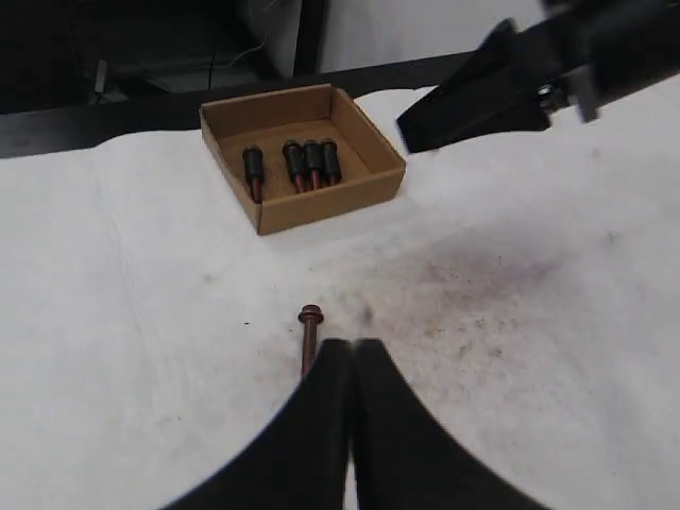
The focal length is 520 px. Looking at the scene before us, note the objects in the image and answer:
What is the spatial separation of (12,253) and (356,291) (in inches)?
10.81

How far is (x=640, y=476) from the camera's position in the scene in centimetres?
37.6

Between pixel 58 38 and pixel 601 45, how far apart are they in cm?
163.4

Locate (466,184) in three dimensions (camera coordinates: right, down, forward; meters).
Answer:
(0.137, -0.052, 0.573)

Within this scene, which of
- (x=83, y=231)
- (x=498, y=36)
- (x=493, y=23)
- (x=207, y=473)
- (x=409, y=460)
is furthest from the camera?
(x=493, y=23)

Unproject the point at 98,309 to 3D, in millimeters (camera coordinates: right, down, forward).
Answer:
(-181, 58, 394)

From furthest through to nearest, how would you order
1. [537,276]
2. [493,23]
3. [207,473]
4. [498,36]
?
[493,23] > [537,276] > [207,473] > [498,36]

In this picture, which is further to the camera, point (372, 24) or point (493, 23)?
point (372, 24)

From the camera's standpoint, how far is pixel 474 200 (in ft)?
1.827

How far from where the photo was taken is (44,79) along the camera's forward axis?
1567mm

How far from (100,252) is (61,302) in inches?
2.07

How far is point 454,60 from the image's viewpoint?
30.38 inches

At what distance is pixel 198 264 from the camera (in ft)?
1.438

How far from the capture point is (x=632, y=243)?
550 millimetres

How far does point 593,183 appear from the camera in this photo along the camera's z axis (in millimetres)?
613

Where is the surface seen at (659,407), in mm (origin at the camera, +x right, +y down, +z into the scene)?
(251, 139, 418)

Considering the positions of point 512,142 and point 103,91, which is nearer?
point 512,142

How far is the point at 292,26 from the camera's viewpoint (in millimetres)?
1596

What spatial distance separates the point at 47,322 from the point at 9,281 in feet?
0.166

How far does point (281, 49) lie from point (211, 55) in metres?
0.334

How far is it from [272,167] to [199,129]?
3.79 inches

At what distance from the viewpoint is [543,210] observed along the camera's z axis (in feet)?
1.848

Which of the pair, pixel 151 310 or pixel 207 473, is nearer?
pixel 207 473
